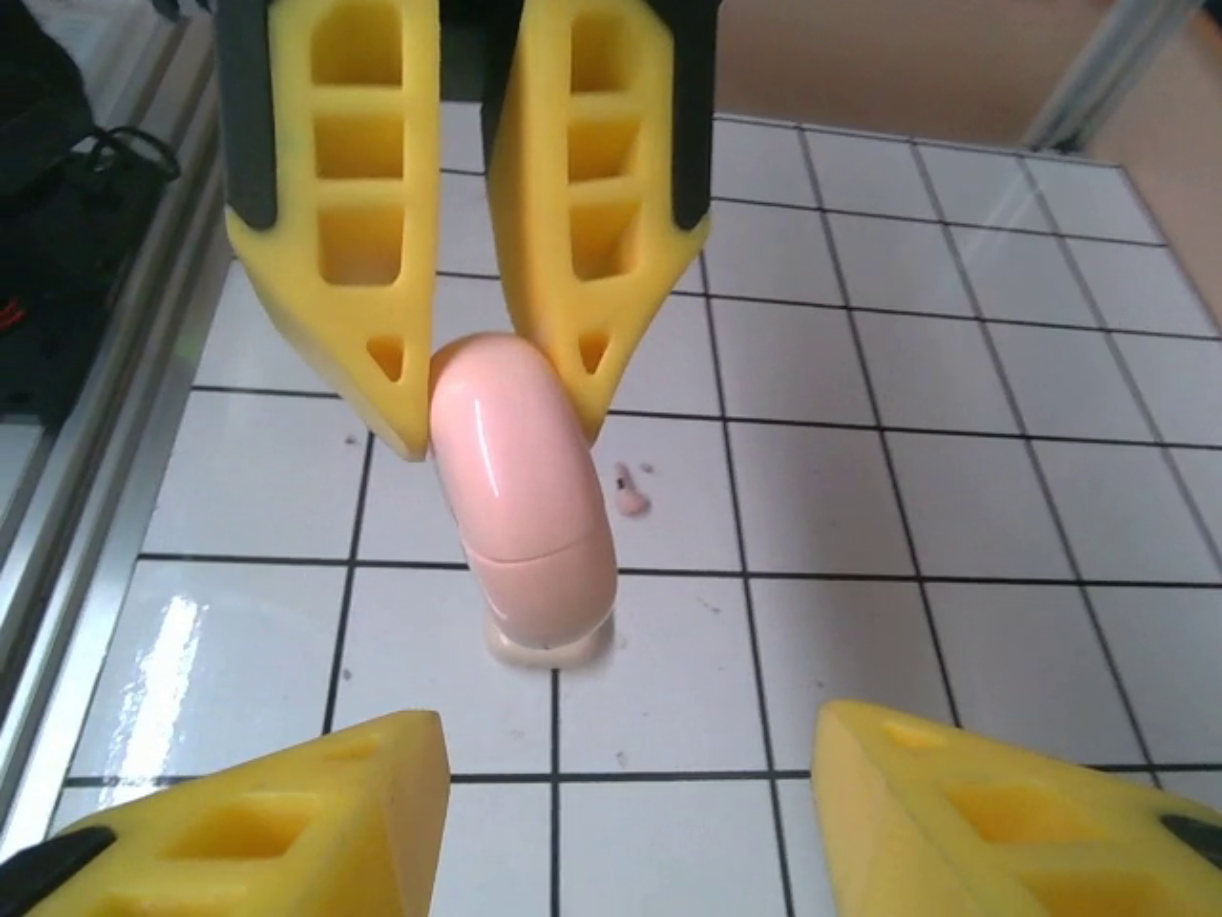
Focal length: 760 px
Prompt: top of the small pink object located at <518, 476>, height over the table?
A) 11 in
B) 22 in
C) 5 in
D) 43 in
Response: A)

